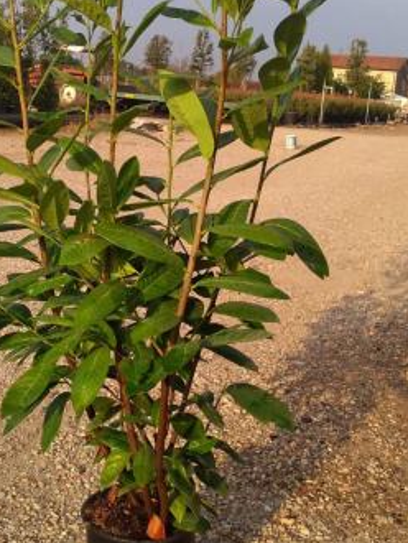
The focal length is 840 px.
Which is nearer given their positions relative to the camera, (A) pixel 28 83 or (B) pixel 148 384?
(B) pixel 148 384

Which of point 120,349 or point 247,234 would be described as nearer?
point 247,234

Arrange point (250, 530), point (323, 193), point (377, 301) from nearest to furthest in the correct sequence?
point (250, 530) → point (377, 301) → point (323, 193)

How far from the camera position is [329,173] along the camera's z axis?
786 inches

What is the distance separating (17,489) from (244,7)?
97.5 inches

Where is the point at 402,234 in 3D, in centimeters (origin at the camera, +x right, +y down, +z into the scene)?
(265, -50, 1129)

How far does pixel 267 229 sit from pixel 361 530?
1.98 m

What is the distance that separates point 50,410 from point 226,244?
77cm

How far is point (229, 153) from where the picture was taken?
22.8 meters

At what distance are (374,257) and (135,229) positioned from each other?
7806mm

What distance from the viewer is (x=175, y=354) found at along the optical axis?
206 centimetres

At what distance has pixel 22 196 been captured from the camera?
2.21 m

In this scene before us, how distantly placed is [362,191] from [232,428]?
41.3ft

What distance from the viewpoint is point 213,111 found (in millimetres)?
2132

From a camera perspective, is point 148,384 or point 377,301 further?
point 377,301

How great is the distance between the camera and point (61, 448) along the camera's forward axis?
159 inches

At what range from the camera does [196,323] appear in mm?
2254

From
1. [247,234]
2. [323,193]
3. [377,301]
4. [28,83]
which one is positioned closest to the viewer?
[247,234]

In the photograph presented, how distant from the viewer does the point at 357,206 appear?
14.1m

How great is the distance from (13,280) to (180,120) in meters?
0.65

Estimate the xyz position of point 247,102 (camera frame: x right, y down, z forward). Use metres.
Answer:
(0.11, -0.41, 2.02)

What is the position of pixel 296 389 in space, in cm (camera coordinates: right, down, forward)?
(56, 71, 510)

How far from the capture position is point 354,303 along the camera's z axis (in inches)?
289
